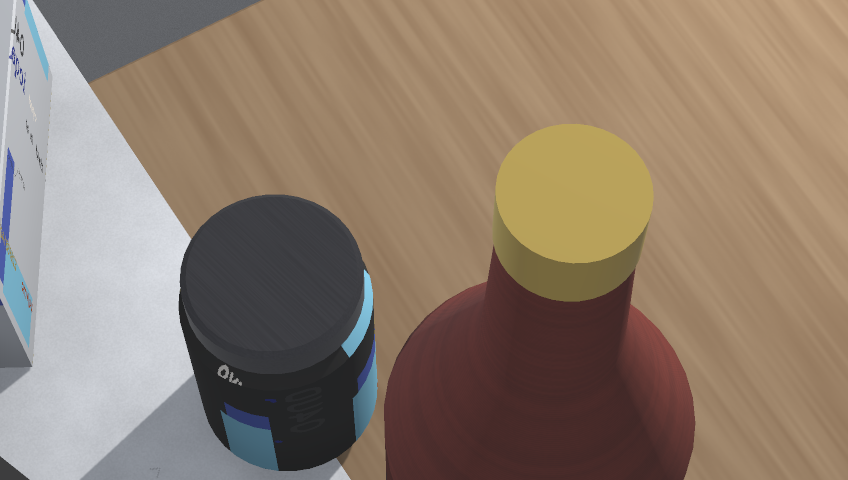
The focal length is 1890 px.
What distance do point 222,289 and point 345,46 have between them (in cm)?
18.4

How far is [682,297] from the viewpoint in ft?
2.236

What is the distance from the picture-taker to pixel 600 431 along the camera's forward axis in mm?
418

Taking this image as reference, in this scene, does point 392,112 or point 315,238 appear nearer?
point 315,238

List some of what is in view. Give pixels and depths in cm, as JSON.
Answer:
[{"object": "jar", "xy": [280, 331], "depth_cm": 56.5}]

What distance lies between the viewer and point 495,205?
35.9 centimetres

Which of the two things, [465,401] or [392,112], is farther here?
[392,112]

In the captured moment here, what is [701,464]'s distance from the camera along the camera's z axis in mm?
653

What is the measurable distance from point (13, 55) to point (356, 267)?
0.157m

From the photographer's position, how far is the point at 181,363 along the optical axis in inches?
26.27

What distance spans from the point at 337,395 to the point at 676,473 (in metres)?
0.174

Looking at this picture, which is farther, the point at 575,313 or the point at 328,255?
the point at 328,255

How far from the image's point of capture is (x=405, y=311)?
0.679m

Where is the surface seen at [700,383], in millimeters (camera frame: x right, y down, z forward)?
(98, 51, 667)

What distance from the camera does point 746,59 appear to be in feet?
2.385

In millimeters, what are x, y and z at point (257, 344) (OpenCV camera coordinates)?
(-50, 31, 563)

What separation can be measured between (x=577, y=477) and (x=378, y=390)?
0.245 meters

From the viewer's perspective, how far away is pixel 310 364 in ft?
1.878
